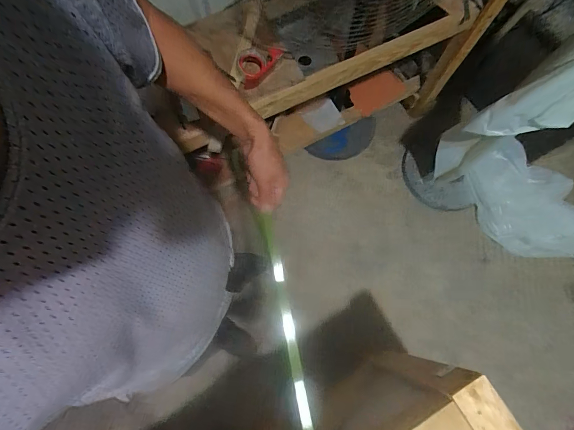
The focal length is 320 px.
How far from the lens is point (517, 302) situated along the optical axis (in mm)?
1441

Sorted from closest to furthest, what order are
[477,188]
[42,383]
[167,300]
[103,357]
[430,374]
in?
[42,383] < [103,357] < [167,300] < [430,374] < [477,188]

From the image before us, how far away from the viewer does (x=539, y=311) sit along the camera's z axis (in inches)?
56.74

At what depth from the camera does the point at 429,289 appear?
145.4cm

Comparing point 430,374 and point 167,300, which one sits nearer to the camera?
point 167,300

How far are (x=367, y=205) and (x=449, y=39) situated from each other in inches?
28.94

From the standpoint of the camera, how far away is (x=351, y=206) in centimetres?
156.0

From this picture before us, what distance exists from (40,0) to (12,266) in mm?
162

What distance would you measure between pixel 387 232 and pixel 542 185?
718 millimetres

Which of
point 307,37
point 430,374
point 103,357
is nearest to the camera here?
point 103,357

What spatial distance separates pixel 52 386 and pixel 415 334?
1429mm

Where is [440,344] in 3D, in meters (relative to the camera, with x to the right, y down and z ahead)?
(0.649, 0.551, 1.366)

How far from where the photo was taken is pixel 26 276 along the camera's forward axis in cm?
19.2

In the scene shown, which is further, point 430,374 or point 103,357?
point 430,374

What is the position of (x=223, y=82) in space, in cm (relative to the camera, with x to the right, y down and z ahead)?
(-9.6, -19.8, 48.2)

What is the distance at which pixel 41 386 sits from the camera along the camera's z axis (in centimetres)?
22.2

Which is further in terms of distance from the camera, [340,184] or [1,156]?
[340,184]

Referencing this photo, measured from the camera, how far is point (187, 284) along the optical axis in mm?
343

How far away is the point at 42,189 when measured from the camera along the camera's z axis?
19.3 centimetres

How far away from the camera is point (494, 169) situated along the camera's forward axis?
60.73 inches

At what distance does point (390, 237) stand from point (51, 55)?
1482mm

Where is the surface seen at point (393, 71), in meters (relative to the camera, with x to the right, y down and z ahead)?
(0.491, -0.663, 1.489)

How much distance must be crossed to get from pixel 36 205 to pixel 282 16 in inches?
45.41
